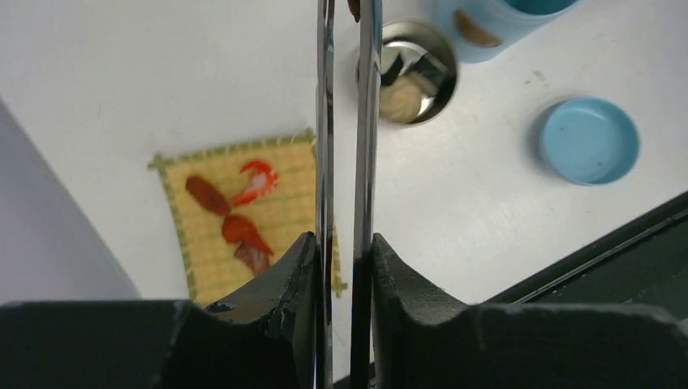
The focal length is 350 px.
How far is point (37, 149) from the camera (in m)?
0.463
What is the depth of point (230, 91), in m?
0.448
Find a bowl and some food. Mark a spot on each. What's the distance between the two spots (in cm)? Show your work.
Bowl: at (588, 135), depth ~ 44.2 cm
Food: at (400, 95), depth ~ 40.6 cm
Difference across the image ~ 24.8 cm
Depth difference = 44.2 - 40.6 = 3.6 cm
Distance = sqrt(difference across the image**2 + depth difference**2) = sqrt(24.8**2 + 3.6**2) = 25.1 cm
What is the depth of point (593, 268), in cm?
48.2
